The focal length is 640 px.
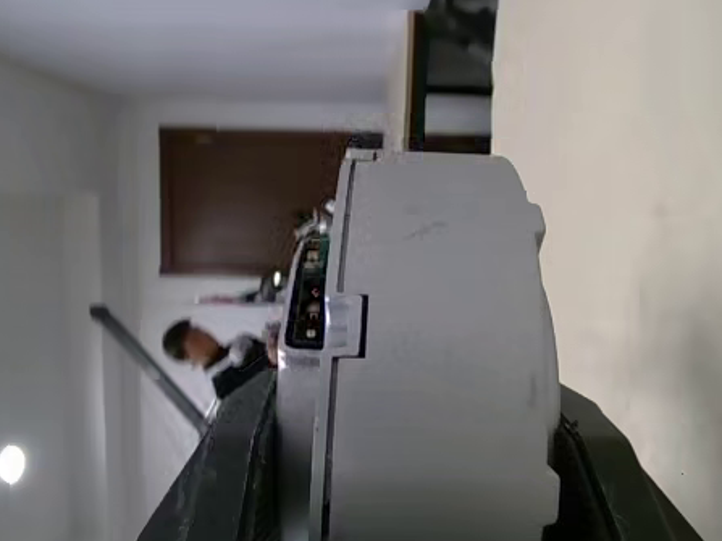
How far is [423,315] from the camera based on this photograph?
0.08 m

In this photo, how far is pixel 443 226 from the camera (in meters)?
0.09

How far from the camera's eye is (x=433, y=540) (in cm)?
7.0

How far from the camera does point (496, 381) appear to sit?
0.241 feet

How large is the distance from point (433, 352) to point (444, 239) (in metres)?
0.02

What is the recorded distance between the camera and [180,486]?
0.07 metres

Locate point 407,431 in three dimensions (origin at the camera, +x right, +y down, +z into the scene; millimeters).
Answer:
(5, 18, 71)

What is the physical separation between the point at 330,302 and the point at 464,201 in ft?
0.09

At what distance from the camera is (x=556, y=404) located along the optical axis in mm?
74

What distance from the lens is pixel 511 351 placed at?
0.07 metres

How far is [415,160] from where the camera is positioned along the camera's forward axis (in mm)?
99

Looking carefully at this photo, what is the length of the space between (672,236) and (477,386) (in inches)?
9.56

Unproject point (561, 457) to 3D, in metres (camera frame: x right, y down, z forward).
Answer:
(0.024, 0.022, 0.077)

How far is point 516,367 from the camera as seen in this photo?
7.4cm

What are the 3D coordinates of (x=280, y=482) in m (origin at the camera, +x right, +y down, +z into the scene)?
(-0.010, 0.027, 0.078)

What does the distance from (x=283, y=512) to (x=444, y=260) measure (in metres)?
0.04

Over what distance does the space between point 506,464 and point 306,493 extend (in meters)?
0.03

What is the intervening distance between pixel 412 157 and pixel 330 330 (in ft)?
0.12
